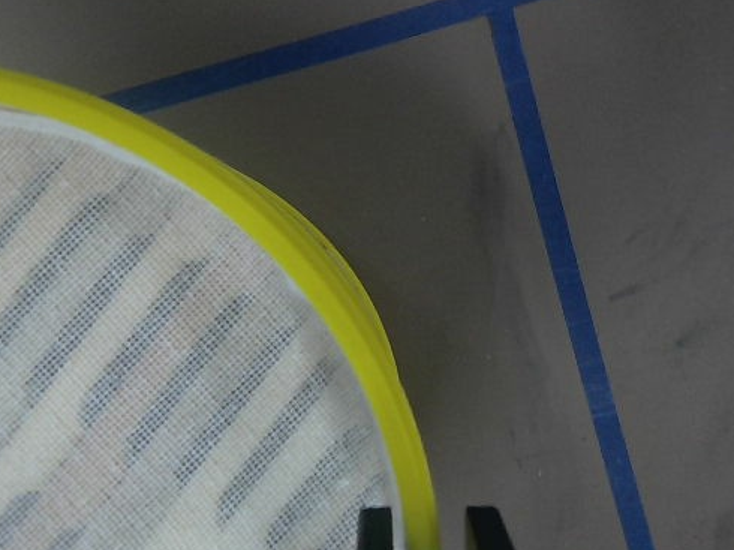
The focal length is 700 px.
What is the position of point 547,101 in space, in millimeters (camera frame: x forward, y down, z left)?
(259, -64, -67)

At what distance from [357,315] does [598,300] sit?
0.153 metres

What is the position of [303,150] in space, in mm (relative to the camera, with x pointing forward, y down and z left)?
(258, -46, 23)

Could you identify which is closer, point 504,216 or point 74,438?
point 74,438

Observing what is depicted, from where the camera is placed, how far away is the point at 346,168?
0.258 m

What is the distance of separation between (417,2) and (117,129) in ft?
0.511

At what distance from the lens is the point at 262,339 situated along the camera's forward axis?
0.166m

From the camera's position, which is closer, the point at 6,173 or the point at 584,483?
the point at 6,173

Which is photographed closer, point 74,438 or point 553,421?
point 74,438

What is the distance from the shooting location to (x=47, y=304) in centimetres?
16.8

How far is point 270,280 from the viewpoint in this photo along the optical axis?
6.42 inches

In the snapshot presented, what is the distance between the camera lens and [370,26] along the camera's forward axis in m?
0.257

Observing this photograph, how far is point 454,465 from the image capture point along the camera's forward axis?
264mm

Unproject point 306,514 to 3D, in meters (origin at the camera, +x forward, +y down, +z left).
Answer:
(0.168, 0.058, 0.015)

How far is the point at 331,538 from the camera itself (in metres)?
0.167

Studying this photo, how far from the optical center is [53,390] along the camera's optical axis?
169 millimetres

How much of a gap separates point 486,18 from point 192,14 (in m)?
0.107

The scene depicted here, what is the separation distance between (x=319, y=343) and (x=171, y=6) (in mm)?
156

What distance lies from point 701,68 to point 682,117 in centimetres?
2.0

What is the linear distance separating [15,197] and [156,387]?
0.056 meters

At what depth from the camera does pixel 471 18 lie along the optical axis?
0.844 ft
